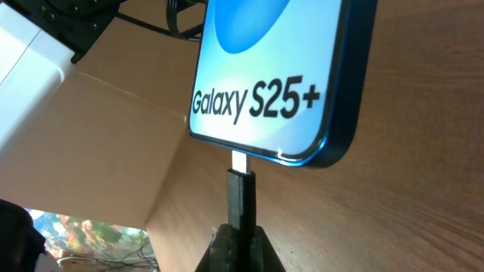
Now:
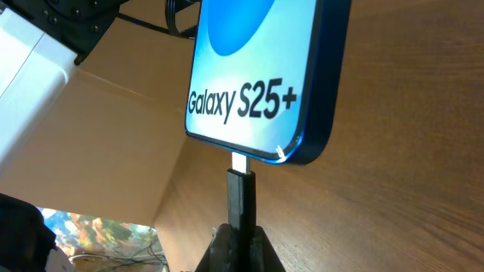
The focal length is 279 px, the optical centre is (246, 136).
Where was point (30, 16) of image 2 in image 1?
[26, 12]
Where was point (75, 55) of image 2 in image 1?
[72, 53]
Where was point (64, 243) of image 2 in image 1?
[52, 245]
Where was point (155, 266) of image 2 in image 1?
[145, 269]
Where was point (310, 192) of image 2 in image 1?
[307, 198]
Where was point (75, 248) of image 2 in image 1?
[63, 250]
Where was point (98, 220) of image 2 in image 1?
[88, 221]
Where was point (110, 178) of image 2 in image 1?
[102, 179]
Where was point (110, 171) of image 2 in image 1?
[103, 172]
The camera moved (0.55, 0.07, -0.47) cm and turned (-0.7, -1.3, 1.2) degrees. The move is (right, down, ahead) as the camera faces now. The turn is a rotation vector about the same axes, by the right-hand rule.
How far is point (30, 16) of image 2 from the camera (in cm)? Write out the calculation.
In image 1: (26, 12)
Lens distortion: small
With the camera's turn undone = (26, 12) rotated by (0.7, 1.3, -1.2) degrees = (32, 15)
Shift in x = 32 - 30 = 2 px, too small to triangulate
Depth: about 19.1 cm
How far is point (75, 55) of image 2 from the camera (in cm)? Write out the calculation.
In image 1: (72, 53)
Lens distortion: small
With the camera's turn undone = (72, 53) rotated by (0.7, 1.3, -1.2) degrees = (78, 54)
Shift in x = 78 - 75 = 3 px, too small to triangulate
Depth: about 20.9 cm
